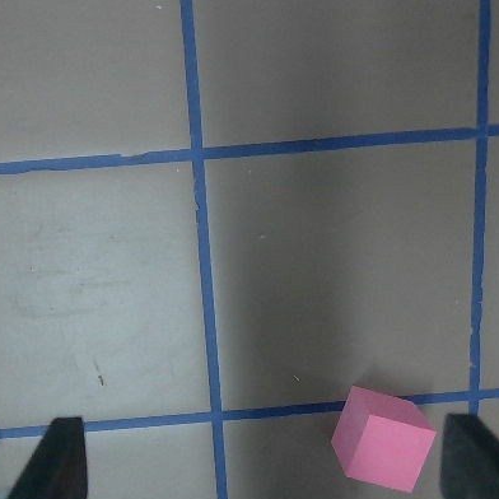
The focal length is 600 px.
Prompt: How wide does the hand have to open to take the pink cube? A rough figure will do.
Response: Approximately 79 millimetres

Prompt: distance camera the pink cube
A rough figure will do.
Response: Approximately 488 millimetres

